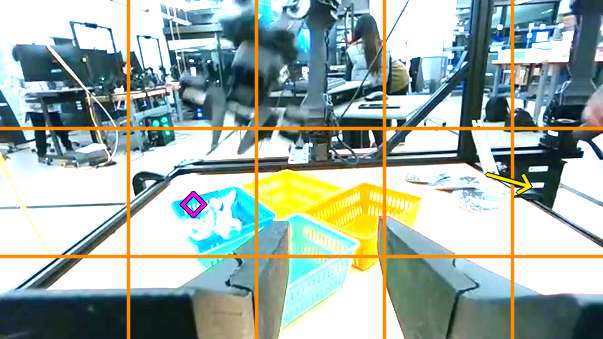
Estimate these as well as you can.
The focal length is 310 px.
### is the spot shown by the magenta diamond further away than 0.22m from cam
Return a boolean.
true

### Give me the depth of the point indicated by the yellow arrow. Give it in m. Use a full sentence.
Seen from the camera, the point indicated by the yellow arrow lies at a depth of 0.777m.

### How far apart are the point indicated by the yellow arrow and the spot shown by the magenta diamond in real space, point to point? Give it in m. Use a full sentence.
The point indicated by the yellow arrow and the spot shown by the magenta diamond sit about 0.812m from each other.

